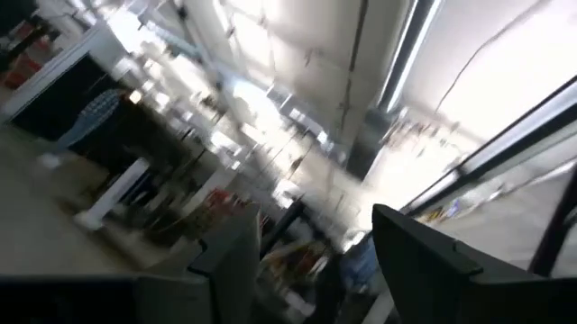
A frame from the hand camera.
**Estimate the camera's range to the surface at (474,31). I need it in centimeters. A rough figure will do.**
It's 190 centimeters away.

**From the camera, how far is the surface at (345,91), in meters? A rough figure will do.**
It's about 3.05 meters away.

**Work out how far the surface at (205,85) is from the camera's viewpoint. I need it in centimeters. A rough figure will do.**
442 centimeters.

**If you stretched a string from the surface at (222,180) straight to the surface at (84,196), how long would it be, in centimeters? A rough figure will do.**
My estimate is 195 centimeters.

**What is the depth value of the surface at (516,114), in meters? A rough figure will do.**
Approximately 2.23 meters.

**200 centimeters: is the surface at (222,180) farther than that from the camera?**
yes

